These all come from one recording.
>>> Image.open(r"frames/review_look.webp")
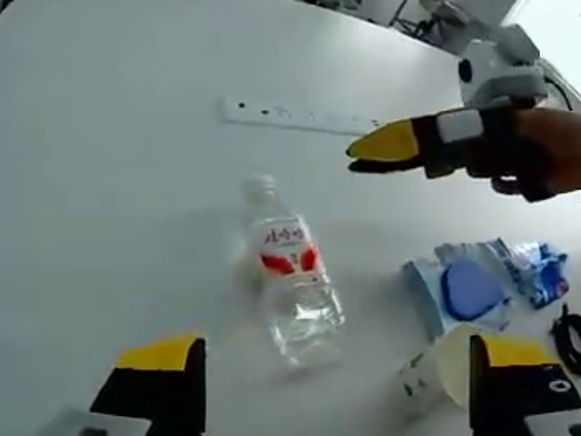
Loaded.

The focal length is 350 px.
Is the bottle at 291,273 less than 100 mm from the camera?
no
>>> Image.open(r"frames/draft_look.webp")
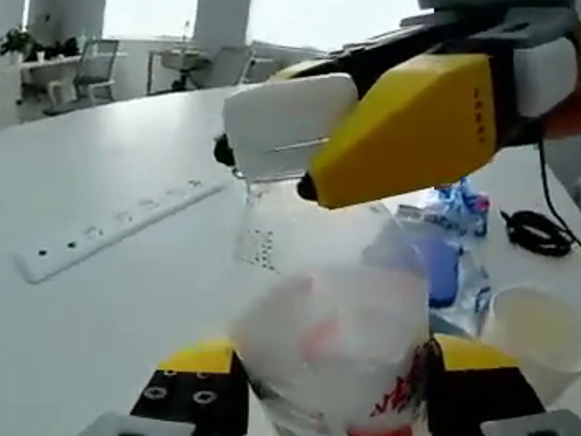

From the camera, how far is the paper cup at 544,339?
The paper cup at 544,339 sits about 142 mm away.
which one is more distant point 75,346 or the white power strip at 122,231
The white power strip at 122,231 is the more distant one.
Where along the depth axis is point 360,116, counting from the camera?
Roughly 66 mm from the viewpoint.
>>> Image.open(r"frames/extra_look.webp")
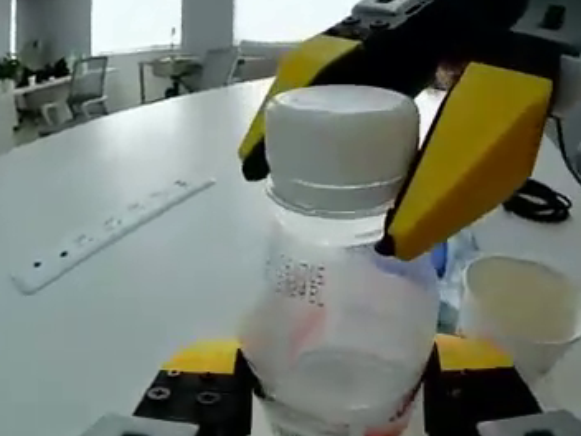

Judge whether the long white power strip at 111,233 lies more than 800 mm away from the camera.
no
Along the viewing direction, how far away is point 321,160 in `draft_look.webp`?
I'd say 64 mm.
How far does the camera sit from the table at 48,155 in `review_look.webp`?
Somewhere near 297 mm.
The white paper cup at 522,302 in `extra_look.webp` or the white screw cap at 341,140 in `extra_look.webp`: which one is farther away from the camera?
That's the white paper cup.
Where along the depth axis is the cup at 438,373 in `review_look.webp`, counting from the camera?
Somewhere near 211 mm.
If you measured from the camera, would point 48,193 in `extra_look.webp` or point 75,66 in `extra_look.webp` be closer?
It looks like point 48,193 in `extra_look.webp` is nearer.
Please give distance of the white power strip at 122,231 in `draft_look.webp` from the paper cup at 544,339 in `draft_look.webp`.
approx 369 mm
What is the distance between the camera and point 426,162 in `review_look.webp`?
250 mm, roughly.
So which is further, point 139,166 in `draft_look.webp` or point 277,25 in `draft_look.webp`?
That's point 277,25 in `draft_look.webp`.
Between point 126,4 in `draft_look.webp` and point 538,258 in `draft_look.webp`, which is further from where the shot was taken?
Point 126,4 in `draft_look.webp` is farther.
